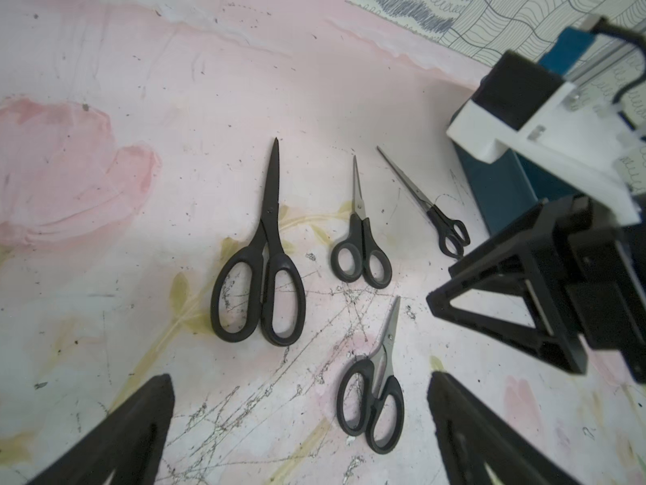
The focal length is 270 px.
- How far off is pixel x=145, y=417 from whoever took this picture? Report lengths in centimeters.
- It's 7.8 cm away.
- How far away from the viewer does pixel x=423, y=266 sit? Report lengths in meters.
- Maybe 0.298 m.
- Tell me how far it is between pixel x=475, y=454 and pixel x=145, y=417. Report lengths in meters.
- Estimated: 0.097 m.
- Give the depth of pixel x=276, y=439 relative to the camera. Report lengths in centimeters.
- 18.1 cm or so.
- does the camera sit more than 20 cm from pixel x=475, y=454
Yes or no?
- No.
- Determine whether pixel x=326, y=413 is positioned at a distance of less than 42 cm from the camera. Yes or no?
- Yes.
